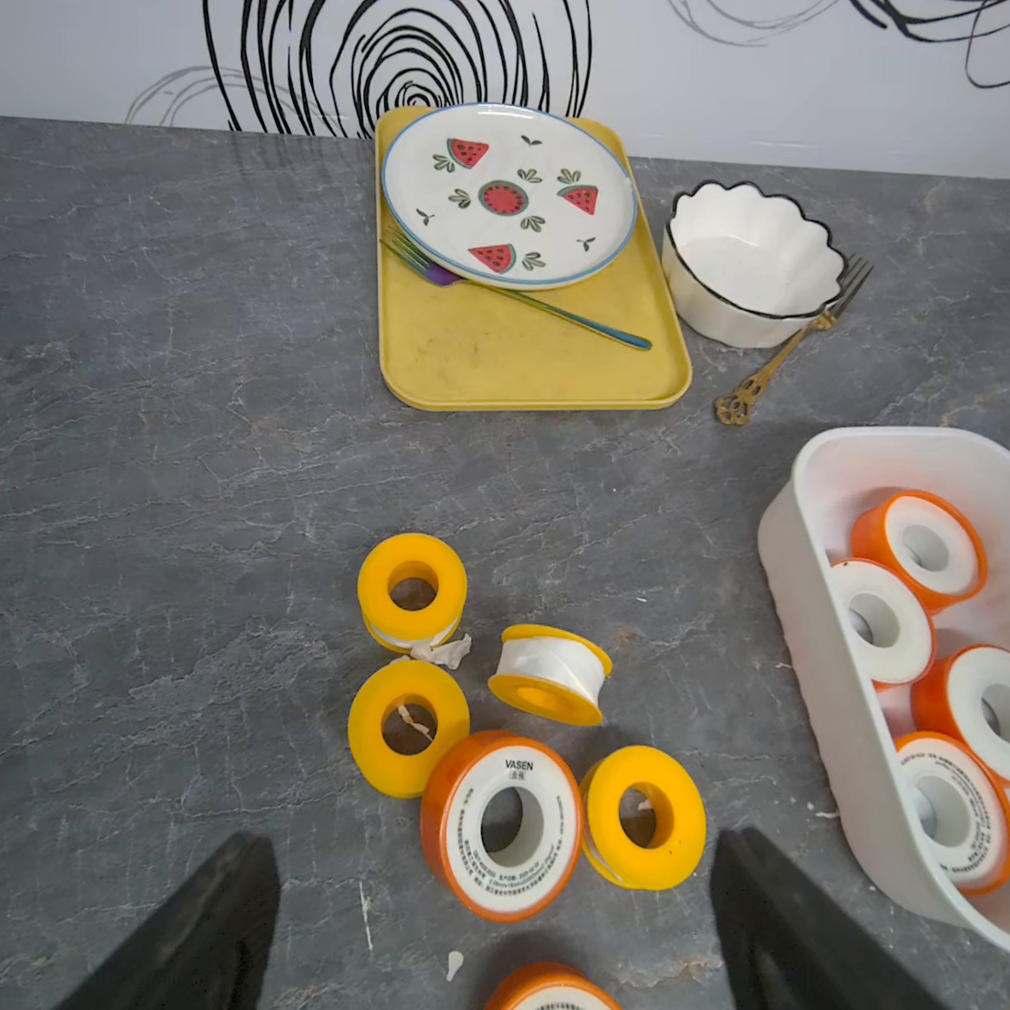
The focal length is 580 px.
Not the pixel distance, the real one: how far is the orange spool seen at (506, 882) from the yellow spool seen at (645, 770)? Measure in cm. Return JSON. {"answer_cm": 8.3}
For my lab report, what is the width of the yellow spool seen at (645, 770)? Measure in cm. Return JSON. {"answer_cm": 5.9}
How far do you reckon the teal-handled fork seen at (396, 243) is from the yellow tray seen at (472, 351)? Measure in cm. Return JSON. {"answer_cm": 11.0}
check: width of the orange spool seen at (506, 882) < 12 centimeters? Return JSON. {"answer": true}
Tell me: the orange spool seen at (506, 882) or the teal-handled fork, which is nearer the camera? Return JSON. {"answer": "orange spool"}
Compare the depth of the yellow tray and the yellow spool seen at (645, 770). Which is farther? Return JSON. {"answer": "yellow tray"}
